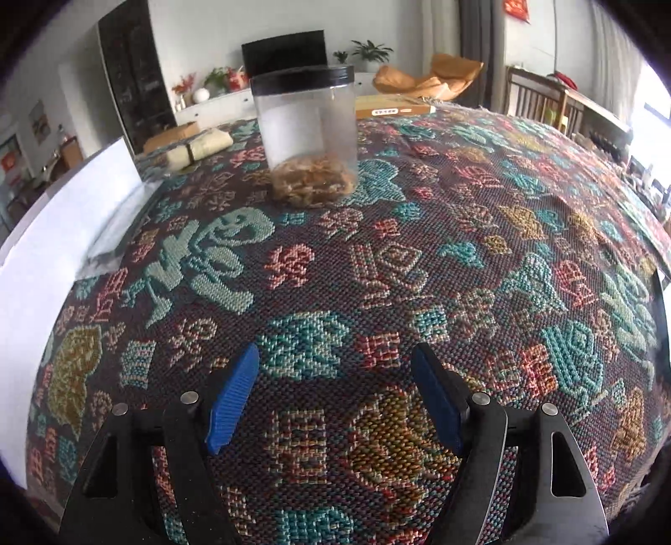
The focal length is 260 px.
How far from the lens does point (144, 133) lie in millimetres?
2240

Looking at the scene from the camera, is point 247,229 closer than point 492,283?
No

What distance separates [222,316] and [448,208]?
0.670 ft

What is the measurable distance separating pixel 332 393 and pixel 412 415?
0.042 meters

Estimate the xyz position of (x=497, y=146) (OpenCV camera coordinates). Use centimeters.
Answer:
(26.5, -21.1, 31.5)

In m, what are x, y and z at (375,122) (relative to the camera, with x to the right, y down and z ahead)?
(0.074, -0.266, 0.384)

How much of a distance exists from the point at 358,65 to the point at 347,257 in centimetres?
297.4

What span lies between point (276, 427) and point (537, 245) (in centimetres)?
24.0

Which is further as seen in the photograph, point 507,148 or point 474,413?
point 507,148

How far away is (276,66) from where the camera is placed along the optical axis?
2.041 meters

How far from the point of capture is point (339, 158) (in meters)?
0.204

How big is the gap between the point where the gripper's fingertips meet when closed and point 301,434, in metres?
0.048

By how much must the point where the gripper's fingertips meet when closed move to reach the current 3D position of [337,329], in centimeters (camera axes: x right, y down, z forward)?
(0.2, -0.7, 1.7)

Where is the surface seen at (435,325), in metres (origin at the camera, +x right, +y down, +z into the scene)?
(0.060, 0.028, 0.140)

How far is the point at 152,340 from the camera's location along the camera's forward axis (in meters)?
0.148

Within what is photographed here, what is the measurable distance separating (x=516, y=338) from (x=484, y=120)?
1.739ft

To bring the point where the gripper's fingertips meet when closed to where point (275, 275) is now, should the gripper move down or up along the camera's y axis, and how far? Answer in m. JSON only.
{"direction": "up", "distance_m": 0.038}

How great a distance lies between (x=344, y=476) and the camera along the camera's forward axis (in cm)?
9.3

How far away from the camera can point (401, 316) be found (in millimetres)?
147

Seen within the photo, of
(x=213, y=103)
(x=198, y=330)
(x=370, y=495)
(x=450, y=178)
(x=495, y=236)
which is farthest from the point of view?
(x=213, y=103)

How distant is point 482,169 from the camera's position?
260 mm

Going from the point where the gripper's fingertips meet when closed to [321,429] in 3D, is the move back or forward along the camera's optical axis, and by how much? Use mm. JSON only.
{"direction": "back", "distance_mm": 19}

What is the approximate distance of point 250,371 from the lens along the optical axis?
0.348 ft

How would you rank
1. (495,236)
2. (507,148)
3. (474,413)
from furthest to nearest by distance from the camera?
1. (507,148)
2. (495,236)
3. (474,413)

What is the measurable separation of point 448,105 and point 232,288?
0.664 m

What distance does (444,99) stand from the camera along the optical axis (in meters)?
1.485

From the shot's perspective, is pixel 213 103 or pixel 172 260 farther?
pixel 213 103
